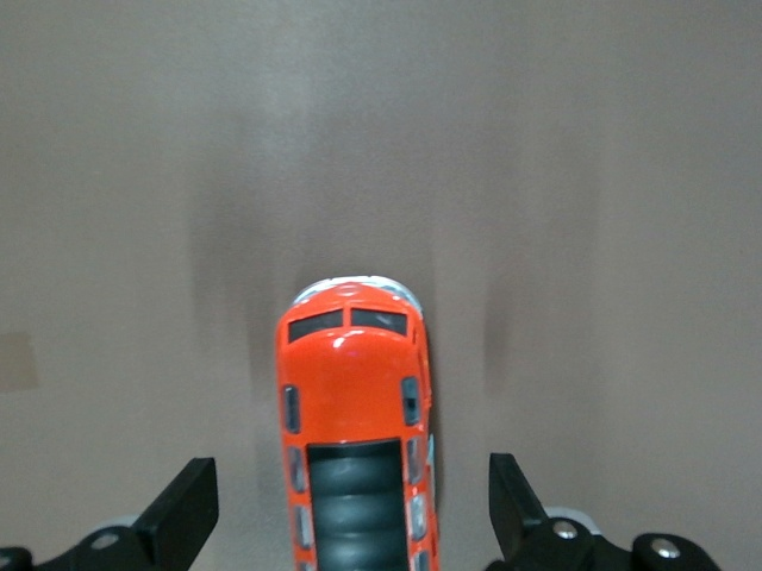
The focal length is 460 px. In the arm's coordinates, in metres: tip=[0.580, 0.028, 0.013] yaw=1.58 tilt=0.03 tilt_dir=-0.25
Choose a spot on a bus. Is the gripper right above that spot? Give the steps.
Bus: at (354, 430)
Spot straight below the gripper: (355, 464)
Gap right in the image ≈ 0.002 m
Gap up in the image ≈ 0.027 m
Image right, in the arm's axes = (cos(yaw), sin(yaw)) = (cos(1.58), sin(1.58)) = (-0.009, 1.000)
Image up, in the arm's axes = (-sin(yaw), cos(yaw)) = (-1.000, -0.009)
Move = gap right × image right + gap up × image up = 0.002 × (-0.009, 1.000) + 0.027 × (-1.000, -0.009) = (-0.027, 0.002) m
Target = tip + move = (0.580, 0.028) + (-0.027, 0.002) = (0.553, 0.030) m
Length of the move = √((-0.027)² + 0.002²) = 0.027 m
Lined up (within 0.02 m)? 0.027 ≥ 0.02, so no
